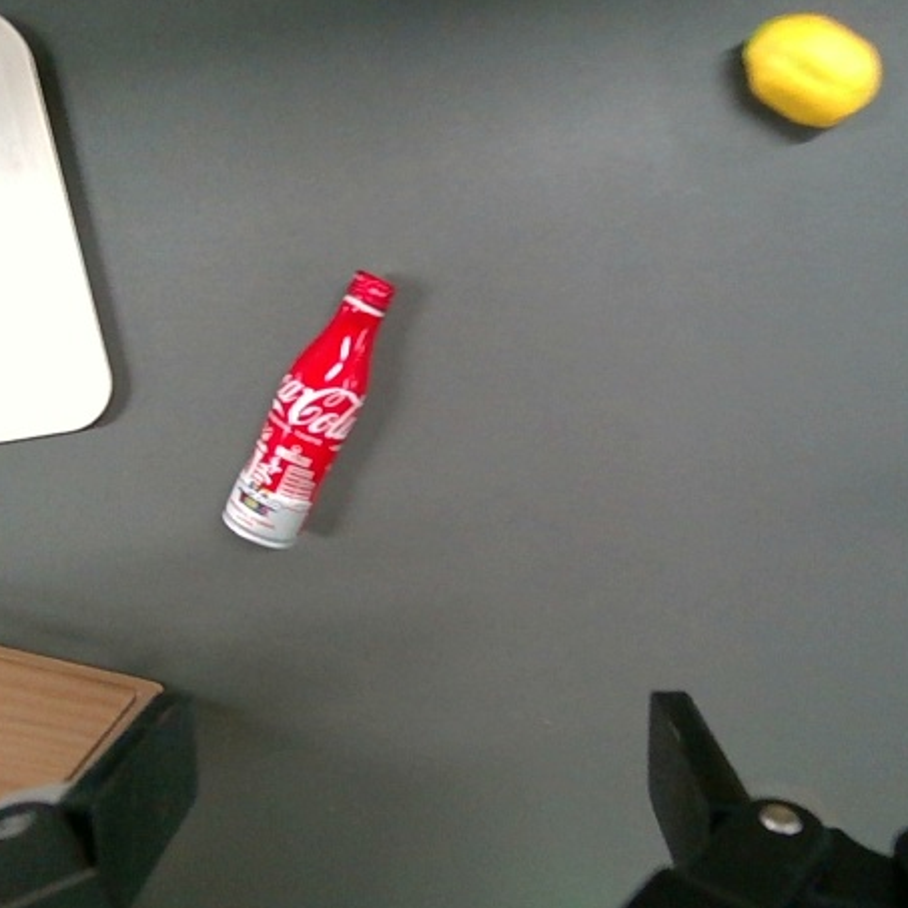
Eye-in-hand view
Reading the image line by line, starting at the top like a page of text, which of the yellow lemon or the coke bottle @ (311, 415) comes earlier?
The yellow lemon
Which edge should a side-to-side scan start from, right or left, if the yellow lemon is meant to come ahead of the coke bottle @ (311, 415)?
Right
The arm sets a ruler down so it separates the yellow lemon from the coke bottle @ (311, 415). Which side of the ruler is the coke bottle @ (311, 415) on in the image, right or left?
Left
